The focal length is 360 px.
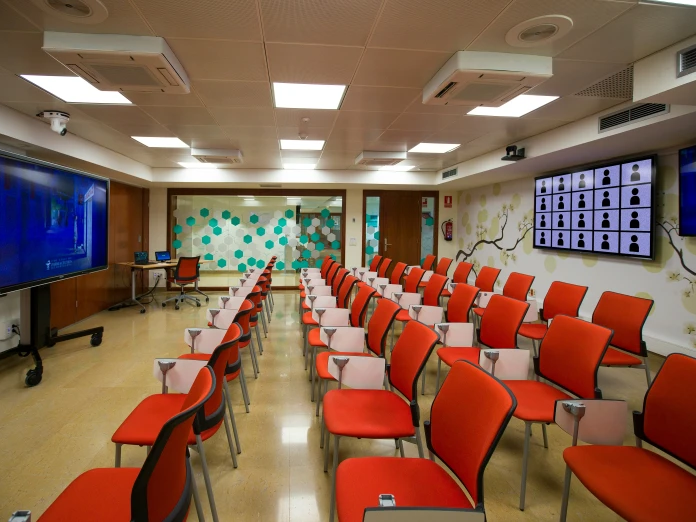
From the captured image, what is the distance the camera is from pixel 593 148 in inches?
176

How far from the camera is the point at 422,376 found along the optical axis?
354 centimetres

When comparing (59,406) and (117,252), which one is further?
(117,252)

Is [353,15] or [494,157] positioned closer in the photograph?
[353,15]

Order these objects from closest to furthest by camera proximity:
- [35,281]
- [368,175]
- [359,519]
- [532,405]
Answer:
1. [359,519]
2. [532,405]
3. [35,281]
4. [368,175]

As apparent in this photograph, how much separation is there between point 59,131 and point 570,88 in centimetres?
529

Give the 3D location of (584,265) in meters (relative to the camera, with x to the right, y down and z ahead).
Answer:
(3.58, 0.07, 5.53)

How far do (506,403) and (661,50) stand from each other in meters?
2.98

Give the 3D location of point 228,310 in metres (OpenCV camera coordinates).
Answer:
(-1.14, 0.47, 3.34)

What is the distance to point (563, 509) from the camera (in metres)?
1.71

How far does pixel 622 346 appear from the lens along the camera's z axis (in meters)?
3.08

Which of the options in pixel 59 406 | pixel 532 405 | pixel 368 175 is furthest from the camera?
pixel 368 175

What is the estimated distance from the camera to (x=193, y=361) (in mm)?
2070

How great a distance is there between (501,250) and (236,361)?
21.0 feet

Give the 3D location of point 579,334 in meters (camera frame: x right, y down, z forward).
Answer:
(1.45, 0.46, 2.29)

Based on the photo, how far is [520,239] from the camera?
6917 mm

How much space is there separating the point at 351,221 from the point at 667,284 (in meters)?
6.10

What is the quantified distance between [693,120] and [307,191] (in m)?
6.92

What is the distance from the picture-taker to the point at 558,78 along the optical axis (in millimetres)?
3146

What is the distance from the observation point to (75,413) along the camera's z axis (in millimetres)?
2857

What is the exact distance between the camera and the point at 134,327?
5448 mm

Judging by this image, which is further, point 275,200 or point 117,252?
point 275,200

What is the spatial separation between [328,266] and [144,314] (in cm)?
345
